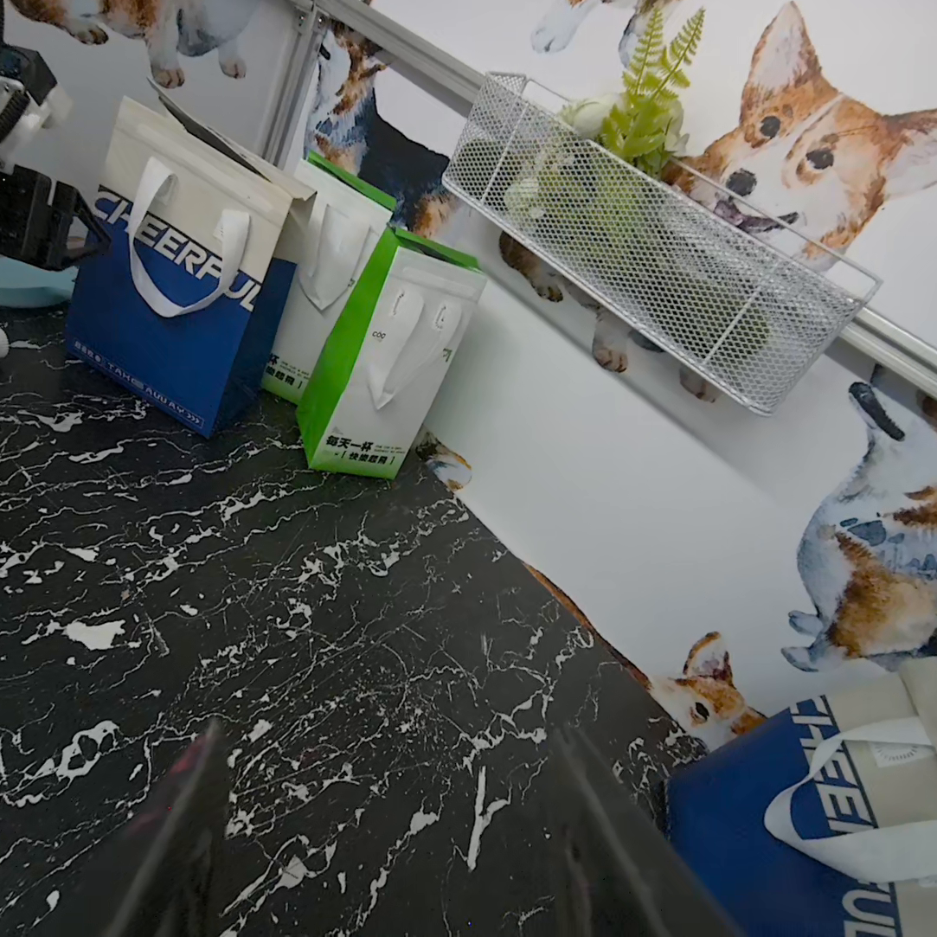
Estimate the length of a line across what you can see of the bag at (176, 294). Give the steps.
Real span ≈ 26.6 cm
Edge pixels: (146, 397), (222, 137)
Span in pixels = √((222 - 146)² + (397 - 137)²) = 271 px
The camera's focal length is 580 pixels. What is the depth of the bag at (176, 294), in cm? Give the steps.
Depth = focal length × real span / span in pixels = 580 × 26.6 / 271 = 56.9 cm
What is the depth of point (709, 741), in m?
0.668
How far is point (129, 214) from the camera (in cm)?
58.1
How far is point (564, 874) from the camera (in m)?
0.086
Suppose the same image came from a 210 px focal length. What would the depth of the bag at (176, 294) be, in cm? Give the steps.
Depth = focal length × real span / span in pixels = 210 × 26.6 / 271 = 20.6 cm
